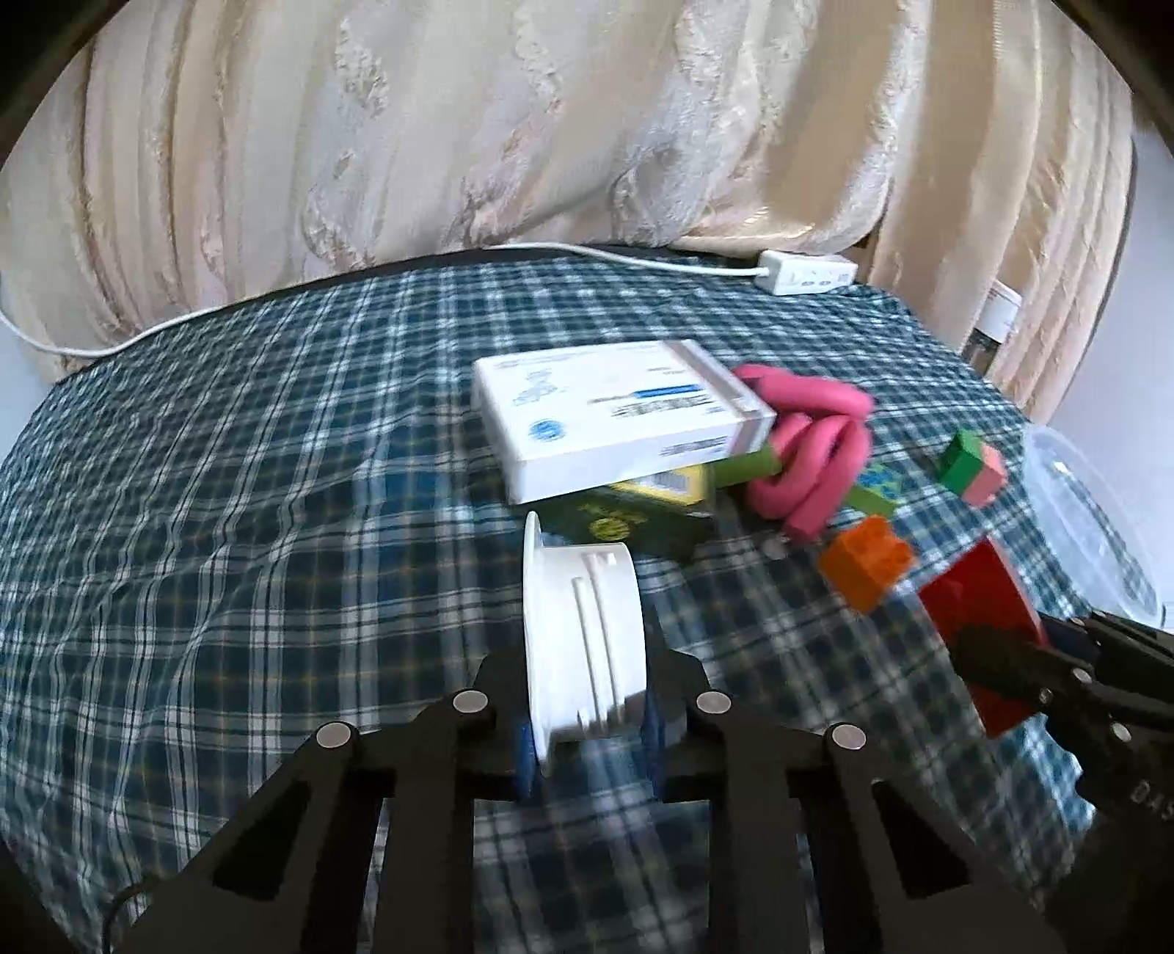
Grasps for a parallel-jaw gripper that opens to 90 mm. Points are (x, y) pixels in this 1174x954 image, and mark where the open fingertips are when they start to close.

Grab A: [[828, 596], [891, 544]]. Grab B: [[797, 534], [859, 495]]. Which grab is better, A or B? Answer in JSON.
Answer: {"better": "A", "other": "misses"}

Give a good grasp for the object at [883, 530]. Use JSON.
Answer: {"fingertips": [[820, 622], [905, 539]]}

